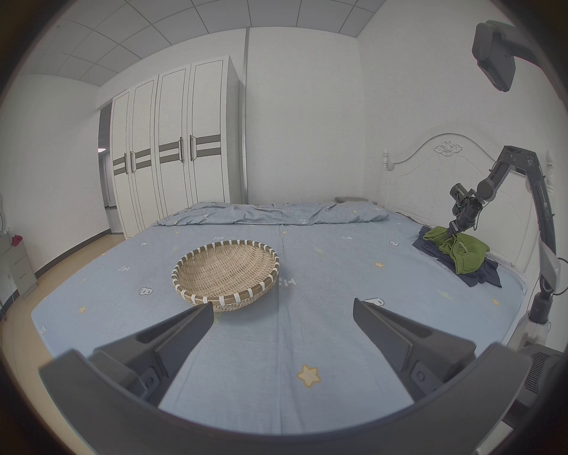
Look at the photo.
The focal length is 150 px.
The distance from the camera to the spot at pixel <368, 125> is 1.57 m.
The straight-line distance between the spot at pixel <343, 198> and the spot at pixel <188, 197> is 1.73 m.
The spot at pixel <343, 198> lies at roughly 1.81 m from the camera.
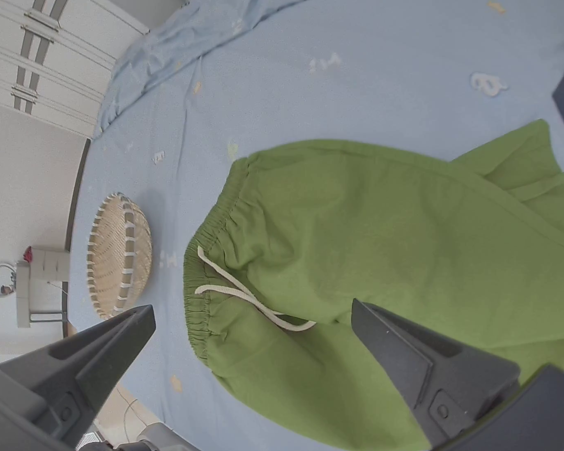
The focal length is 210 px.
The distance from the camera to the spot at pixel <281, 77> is 0.30 m.
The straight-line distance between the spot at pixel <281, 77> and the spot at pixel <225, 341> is 0.38 m.
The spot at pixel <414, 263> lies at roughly 0.17 m from the camera.
